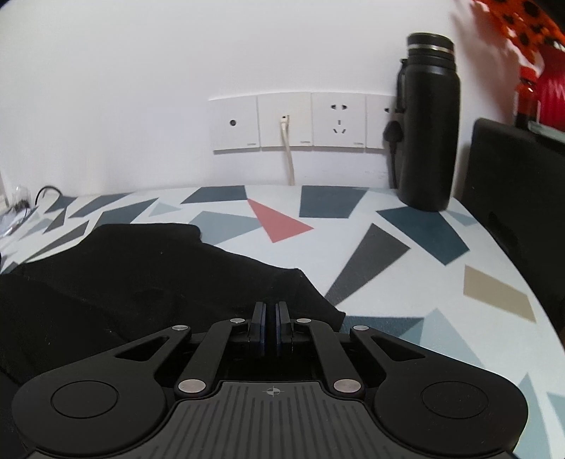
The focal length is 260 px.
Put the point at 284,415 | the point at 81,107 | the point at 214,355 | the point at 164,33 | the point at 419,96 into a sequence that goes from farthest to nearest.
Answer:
the point at 81,107, the point at 164,33, the point at 419,96, the point at 214,355, the point at 284,415

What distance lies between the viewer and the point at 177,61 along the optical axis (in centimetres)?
32.0

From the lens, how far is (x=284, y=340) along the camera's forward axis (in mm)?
81

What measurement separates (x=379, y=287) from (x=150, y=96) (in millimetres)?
432

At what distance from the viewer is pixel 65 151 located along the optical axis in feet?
1.423

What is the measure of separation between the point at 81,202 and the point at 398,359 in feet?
1.901

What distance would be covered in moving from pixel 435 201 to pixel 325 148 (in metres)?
0.171

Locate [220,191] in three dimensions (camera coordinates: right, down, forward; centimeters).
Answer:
(-7.4, -8.1, 38.3)

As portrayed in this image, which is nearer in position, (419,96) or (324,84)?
(419,96)

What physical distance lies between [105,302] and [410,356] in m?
0.194

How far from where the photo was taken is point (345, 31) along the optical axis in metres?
0.262

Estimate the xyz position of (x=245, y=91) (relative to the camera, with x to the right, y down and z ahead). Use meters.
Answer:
(-0.035, -0.224, 0.334)

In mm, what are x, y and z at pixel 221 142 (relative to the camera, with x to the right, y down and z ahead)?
(-74, -160, 380)

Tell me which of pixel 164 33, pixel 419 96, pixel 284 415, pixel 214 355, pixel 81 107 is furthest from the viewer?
pixel 81 107

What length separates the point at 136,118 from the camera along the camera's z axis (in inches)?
14.91

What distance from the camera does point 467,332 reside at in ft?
0.440

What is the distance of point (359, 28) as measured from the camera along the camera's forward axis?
255 mm

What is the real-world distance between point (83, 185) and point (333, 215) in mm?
528

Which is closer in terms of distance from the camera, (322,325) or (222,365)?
(222,365)

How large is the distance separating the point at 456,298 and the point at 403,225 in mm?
118

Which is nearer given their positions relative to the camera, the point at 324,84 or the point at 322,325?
the point at 322,325

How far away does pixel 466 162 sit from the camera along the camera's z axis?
0.311 metres

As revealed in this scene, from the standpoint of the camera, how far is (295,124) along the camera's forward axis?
0.345m
